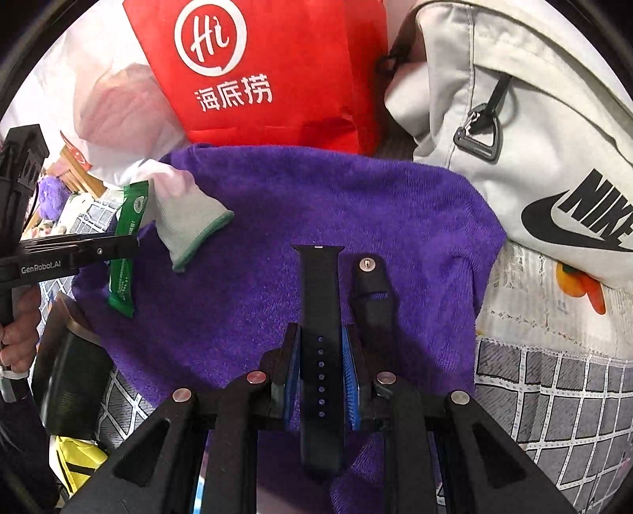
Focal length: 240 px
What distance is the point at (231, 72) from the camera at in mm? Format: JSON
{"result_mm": 143}
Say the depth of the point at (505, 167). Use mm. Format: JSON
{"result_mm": 113}
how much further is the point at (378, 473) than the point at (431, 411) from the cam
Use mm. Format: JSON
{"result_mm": 21}
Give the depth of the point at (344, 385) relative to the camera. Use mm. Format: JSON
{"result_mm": 101}
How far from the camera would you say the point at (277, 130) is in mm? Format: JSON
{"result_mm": 186}
